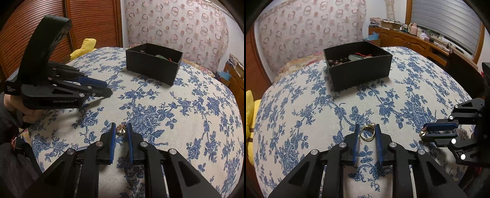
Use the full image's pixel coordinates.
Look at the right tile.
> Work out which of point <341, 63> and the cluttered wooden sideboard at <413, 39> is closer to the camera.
point <341, 63>
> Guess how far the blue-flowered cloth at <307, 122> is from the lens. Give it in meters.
0.133
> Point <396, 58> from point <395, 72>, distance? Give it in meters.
0.099
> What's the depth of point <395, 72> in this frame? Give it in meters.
0.228
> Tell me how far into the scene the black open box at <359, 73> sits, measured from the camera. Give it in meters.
0.168
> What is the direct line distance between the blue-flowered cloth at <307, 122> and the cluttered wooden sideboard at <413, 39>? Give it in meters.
1.552
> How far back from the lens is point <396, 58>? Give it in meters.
0.287
